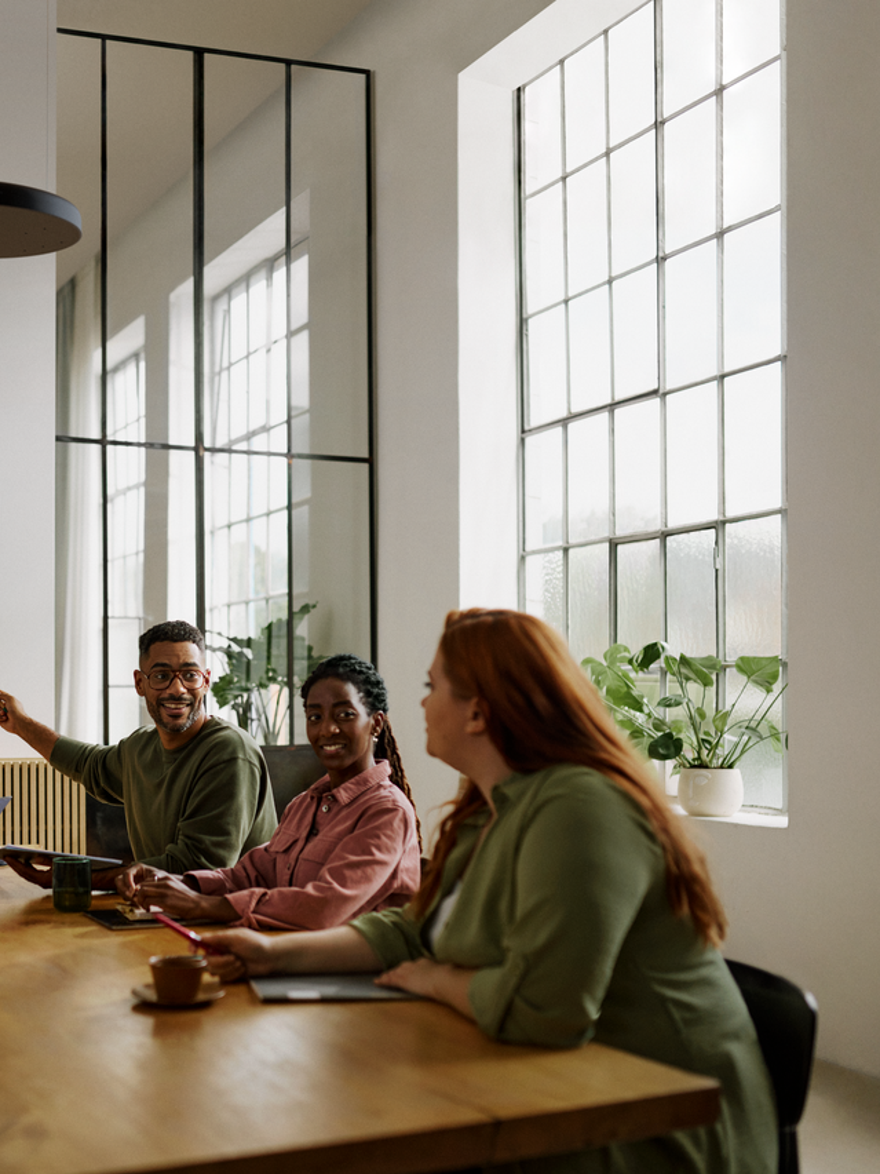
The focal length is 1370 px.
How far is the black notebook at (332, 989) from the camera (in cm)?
194.6
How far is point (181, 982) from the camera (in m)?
1.842
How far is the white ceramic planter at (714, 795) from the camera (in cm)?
482.0
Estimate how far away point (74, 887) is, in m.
2.736
